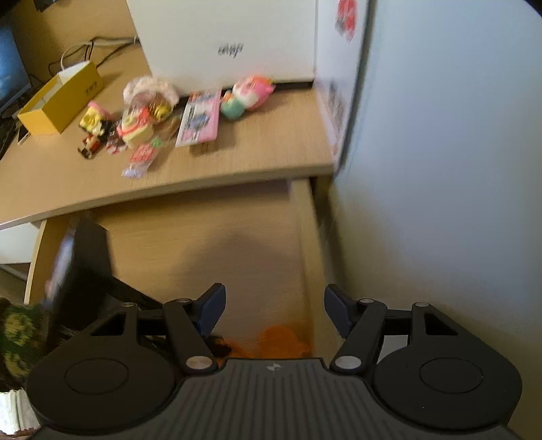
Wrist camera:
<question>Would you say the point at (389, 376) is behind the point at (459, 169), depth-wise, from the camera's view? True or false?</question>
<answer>false</answer>
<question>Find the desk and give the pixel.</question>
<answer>(254, 152)</answer>
